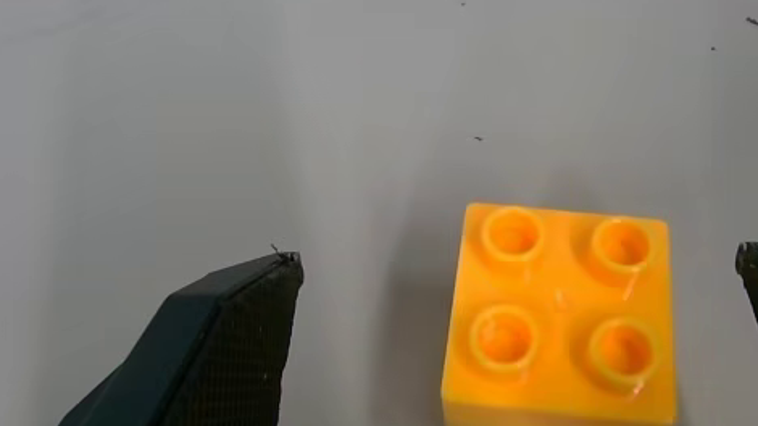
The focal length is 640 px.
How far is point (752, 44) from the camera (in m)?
0.154
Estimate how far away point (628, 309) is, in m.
0.096
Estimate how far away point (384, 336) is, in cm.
12.5
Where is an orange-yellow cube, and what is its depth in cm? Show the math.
Position in the image: (560, 333)
Edges: (450, 328), (672, 349)
Apparent size = √((672 − 450)² + (349 − 328)²) = 223 px
True size ≈ 3.3 cm
Depth = focal length × true size / apparent size = 640 × 3.3 / 223 = 9.5 cm
